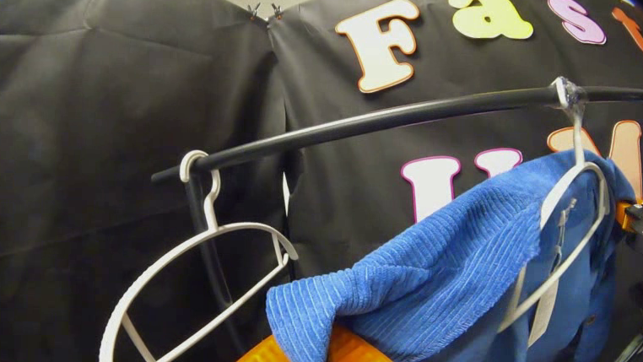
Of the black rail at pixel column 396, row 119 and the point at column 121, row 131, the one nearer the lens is the black rail at pixel column 396, row 119.
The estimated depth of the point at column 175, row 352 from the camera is 15.2cm.
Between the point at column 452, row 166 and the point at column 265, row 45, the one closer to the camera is the point at column 452, row 166.
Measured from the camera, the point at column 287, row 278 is 77.7cm away.
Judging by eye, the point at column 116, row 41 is 31.9cm from the camera.
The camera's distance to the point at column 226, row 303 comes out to 23.8cm.
